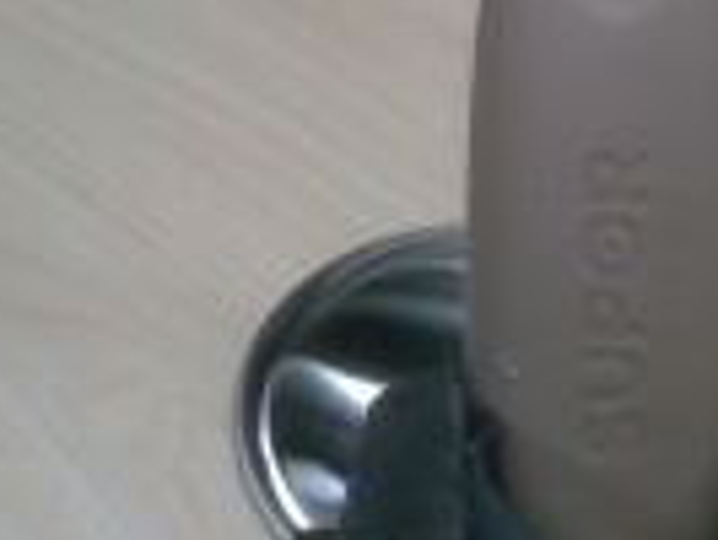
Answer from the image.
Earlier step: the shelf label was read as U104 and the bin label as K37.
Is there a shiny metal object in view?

Yes, there is.

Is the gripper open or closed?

Can't tell from this view.

How far from the camera would you say the beige utensil handle at pixel column 612, row 315 is?

about 9 cm

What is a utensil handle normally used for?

It is used for holding and controlling the utensil by hand.

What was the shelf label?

The shelf label was U104.

